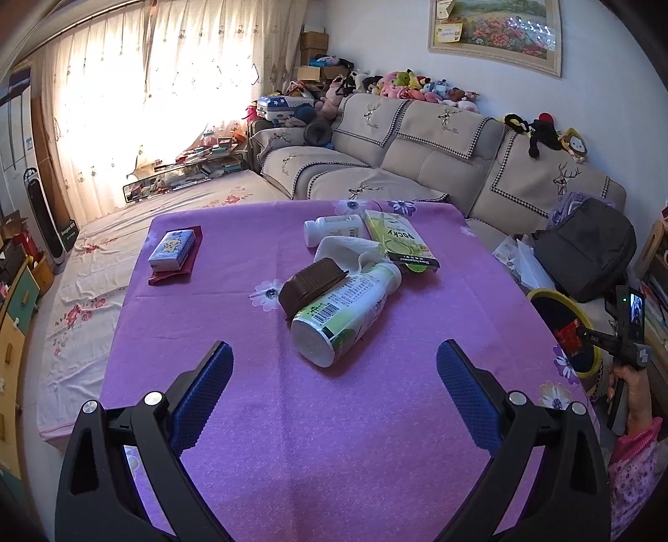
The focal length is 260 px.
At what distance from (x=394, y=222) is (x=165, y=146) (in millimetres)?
2648

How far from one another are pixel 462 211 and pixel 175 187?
2330mm

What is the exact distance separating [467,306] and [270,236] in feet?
1.038

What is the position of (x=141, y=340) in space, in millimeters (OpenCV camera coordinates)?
(-224, 77, 234)

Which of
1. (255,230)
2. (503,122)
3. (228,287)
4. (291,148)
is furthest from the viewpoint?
(291,148)

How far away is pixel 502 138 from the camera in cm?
103.3

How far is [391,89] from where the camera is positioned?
154.2 cm

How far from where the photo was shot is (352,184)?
1242 millimetres

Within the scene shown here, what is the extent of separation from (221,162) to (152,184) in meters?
0.726

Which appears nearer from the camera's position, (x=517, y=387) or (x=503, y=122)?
(x=517, y=387)

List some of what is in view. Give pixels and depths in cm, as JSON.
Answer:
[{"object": "white tissue", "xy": [347, 250], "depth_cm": 33.0}, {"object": "brown plastic cup", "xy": [311, 286], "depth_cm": 23.7}, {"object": "blue-and-white small box", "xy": [173, 249], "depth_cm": 31.9}, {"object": "small white bottle", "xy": [332, 229], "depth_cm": 36.2}, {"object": "dark red packet", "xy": [183, 271], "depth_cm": 32.2}, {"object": "purple tablecloth", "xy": [259, 417], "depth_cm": 19.3}]

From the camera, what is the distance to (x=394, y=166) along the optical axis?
154.5 centimetres

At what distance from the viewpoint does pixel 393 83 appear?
60.28 inches

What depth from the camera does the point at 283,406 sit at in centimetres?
20.4

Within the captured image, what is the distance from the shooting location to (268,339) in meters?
0.259

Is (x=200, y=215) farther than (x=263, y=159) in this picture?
No

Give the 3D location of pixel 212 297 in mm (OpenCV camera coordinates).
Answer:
(-149, 28, 298)

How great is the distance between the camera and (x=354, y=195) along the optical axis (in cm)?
118.6
